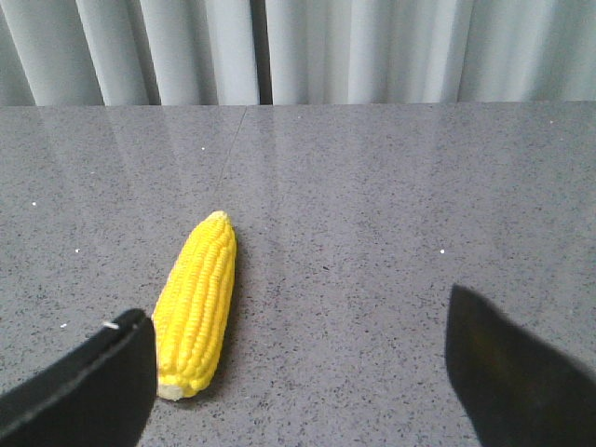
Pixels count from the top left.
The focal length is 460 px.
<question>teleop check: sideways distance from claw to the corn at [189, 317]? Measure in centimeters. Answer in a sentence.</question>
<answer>The arm's lateral step to align the jaws with the corn at [189, 317] is 7.3 cm left.</answer>
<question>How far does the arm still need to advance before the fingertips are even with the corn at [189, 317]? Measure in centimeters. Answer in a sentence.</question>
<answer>Along the gripper's pointing direction, the corn at [189, 317] lies ahead of the fingertips by 15.9 cm.</answer>
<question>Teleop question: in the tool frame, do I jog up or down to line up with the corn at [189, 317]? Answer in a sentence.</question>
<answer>For pointing at the corn at [189, 317], the required vertical shift in gripper coordinates is down.</answer>
